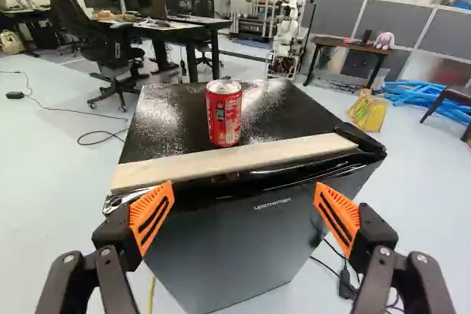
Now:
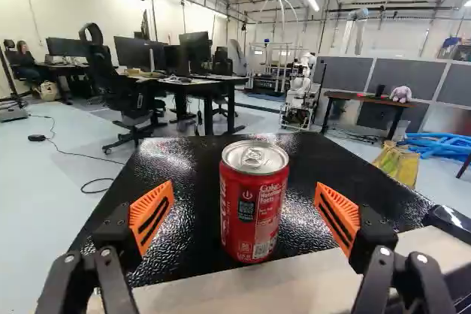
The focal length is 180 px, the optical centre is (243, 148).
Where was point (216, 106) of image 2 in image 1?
[200, 54]
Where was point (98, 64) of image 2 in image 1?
[67, 8]
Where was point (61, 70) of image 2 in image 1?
[19, 17]
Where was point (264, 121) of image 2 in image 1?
[250, 71]
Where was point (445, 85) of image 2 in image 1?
[429, 32]
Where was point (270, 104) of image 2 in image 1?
[256, 52]
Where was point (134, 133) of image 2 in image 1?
[116, 86]
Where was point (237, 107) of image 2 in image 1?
[221, 56]
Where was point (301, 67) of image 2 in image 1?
[289, 9]
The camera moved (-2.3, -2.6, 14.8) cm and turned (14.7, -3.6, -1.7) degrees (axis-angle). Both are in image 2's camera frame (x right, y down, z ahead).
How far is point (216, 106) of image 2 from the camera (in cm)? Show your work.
Same point in image 1: (200, 54)
Lens distortion: small
With the camera's turn undone = (200, 54) rotated by (-14.7, 3.6, 1.7) degrees = (217, 107)
Parallax in x = 217 − 216 = 1 px, too small to triangulate
Depth ≈ 406.9 cm
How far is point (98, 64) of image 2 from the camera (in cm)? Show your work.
Same point in image 1: (67, 8)
Lens distortion: too large to triangulate
Depth ≈ 151.2 cm
